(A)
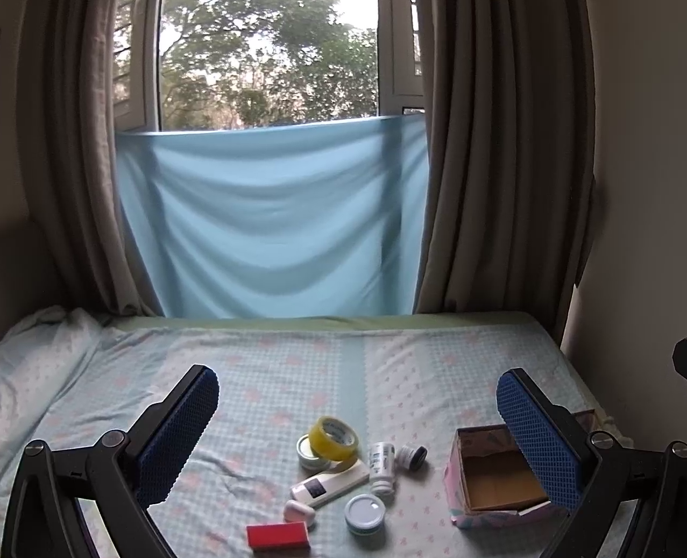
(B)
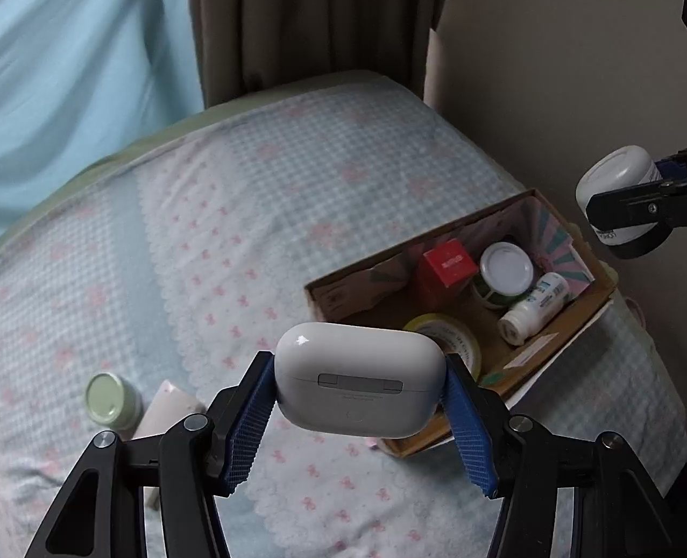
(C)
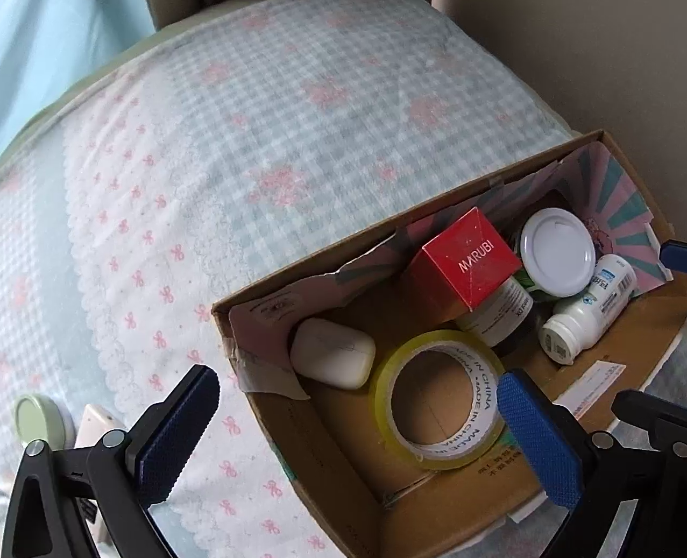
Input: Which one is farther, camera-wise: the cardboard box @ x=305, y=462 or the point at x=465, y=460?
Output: point at x=465, y=460
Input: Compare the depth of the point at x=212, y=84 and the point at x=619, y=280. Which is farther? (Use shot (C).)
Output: point at x=212, y=84
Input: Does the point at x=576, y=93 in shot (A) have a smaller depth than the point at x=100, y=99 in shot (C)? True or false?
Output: false
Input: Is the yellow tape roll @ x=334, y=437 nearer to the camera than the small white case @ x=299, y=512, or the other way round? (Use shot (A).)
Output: small white case
